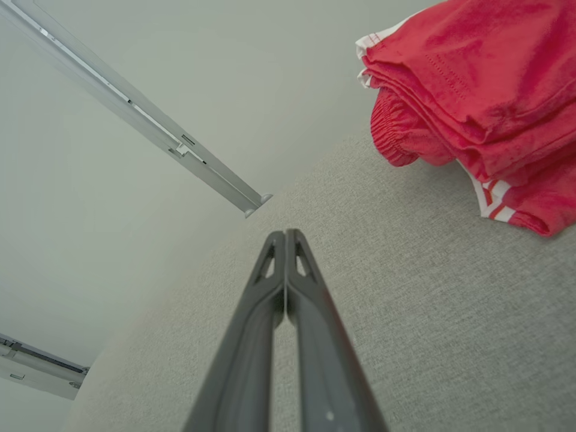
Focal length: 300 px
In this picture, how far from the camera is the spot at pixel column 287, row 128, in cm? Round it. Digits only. 74
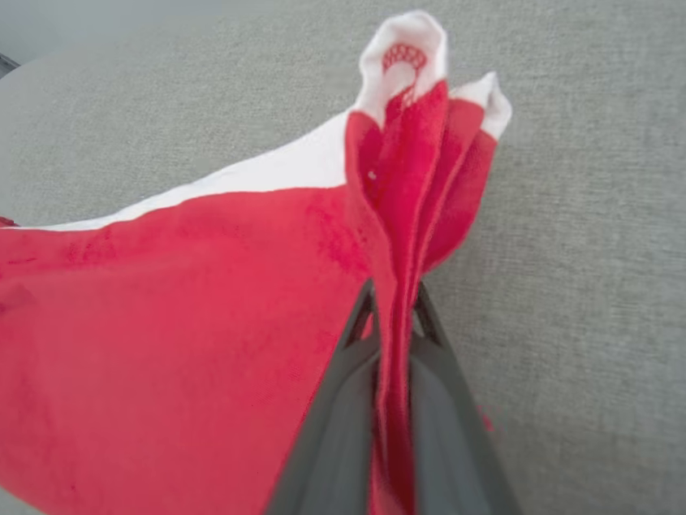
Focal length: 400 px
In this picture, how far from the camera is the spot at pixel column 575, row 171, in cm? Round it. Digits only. 13
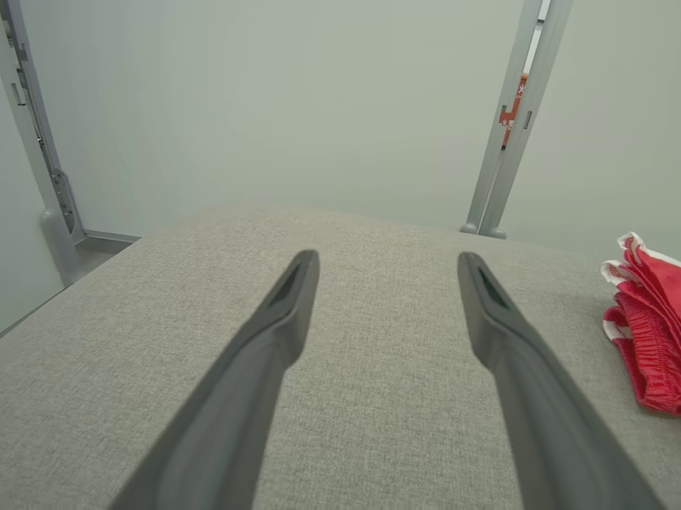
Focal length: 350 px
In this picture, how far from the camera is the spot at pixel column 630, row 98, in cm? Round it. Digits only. 58
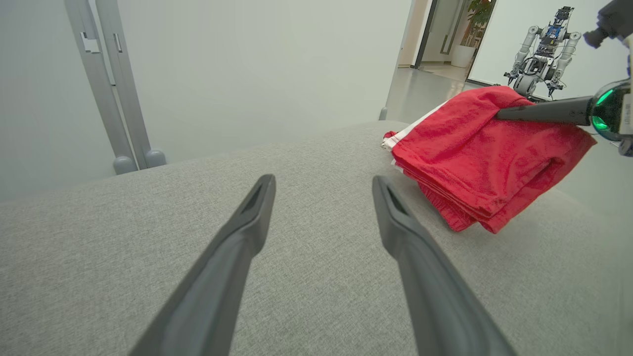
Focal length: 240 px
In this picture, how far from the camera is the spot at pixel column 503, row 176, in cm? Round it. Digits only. 24
